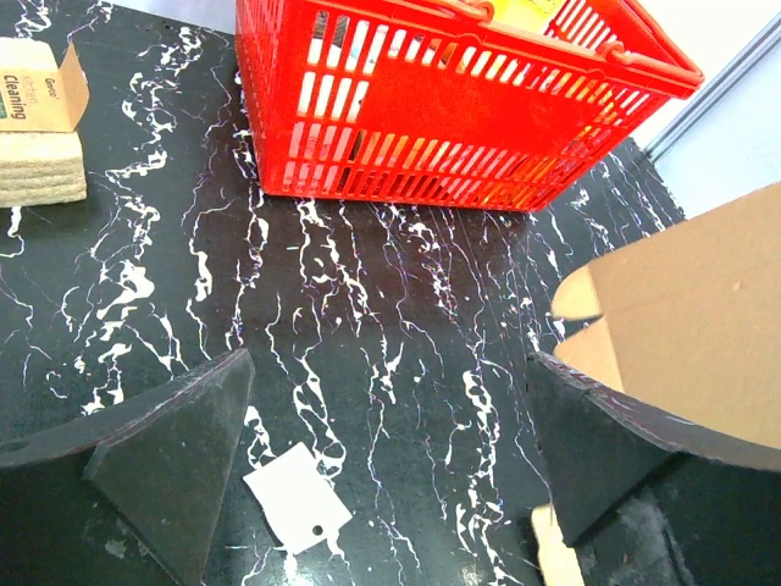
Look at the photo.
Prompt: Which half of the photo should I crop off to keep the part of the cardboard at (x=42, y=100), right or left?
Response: right

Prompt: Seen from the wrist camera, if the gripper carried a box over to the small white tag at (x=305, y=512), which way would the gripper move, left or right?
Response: left

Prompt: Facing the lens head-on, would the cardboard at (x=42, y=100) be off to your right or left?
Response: right

